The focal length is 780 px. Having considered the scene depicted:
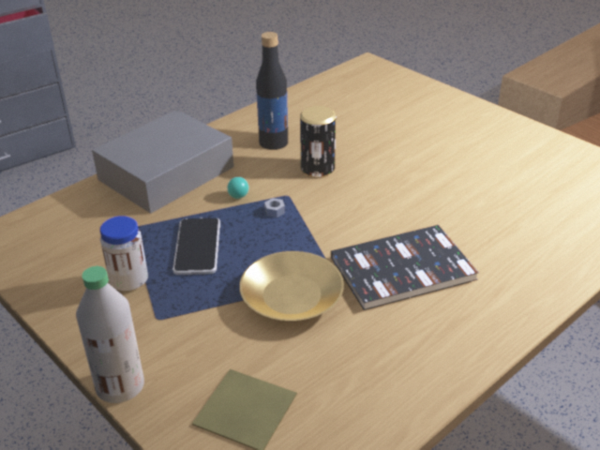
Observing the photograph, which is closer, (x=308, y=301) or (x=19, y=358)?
(x=308, y=301)

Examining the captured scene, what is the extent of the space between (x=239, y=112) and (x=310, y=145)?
1.003 feet

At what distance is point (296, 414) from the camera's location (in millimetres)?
1029

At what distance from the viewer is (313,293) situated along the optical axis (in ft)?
3.97

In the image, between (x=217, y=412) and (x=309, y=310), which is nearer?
(x=217, y=412)

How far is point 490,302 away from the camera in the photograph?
1.20 metres

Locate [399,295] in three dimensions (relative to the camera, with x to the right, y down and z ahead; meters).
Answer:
(0.153, 0.109, 1.198)

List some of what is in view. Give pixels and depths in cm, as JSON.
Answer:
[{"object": "book", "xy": [402, 266], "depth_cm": 124.2}, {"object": "phone", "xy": [197, 247], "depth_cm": 129.9}, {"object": "bottle", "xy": [272, 97], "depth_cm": 148.4}]

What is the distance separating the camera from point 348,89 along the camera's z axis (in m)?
1.76

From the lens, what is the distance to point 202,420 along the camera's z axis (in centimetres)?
101.9

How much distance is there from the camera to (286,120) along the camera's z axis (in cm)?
153.5

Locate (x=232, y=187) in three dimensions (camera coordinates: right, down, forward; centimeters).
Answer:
(-12.3, -6.7, 139.9)

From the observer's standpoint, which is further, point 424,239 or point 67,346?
point 424,239

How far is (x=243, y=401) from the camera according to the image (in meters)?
1.04

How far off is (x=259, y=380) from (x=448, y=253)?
393 millimetres

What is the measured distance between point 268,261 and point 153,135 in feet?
1.30

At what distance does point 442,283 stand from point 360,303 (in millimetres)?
133

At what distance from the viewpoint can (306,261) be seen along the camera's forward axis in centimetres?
125.2
